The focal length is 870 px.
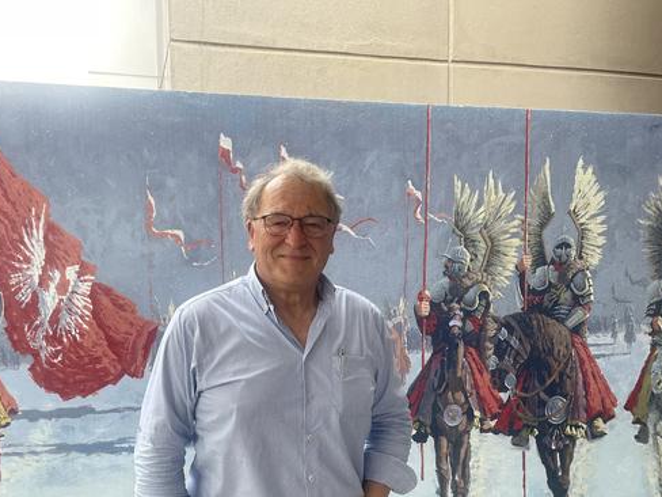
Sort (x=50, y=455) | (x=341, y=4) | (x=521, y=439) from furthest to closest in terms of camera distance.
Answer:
(x=341, y=4) → (x=521, y=439) → (x=50, y=455)

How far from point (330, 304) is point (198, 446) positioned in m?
0.38

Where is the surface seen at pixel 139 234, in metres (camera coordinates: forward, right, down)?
(2.65, -0.59, -0.04)

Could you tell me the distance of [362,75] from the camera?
3705mm

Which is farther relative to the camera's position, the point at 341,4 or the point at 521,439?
the point at 341,4

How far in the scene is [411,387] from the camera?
2.94 metres

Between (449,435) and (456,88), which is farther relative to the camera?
(456,88)

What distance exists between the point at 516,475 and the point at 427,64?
1.79 m

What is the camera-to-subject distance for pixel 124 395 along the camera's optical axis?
8.76 ft

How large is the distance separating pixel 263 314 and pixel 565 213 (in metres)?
1.70

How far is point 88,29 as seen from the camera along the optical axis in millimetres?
4287

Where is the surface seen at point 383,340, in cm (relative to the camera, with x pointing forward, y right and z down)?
(181, 11, 19)

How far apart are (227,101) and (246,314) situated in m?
1.21

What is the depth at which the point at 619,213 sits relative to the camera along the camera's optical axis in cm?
312

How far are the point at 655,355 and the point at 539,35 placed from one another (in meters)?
1.57

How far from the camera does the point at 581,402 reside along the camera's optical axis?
3118mm

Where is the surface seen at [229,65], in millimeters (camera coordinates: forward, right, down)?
(3525, -412, -744)

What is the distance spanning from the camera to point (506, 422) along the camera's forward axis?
305cm

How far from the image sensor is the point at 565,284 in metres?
3.10

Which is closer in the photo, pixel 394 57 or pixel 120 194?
pixel 120 194

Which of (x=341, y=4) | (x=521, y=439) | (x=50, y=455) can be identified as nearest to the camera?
(x=50, y=455)

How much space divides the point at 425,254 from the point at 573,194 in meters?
0.59

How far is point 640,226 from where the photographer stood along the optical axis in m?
3.14
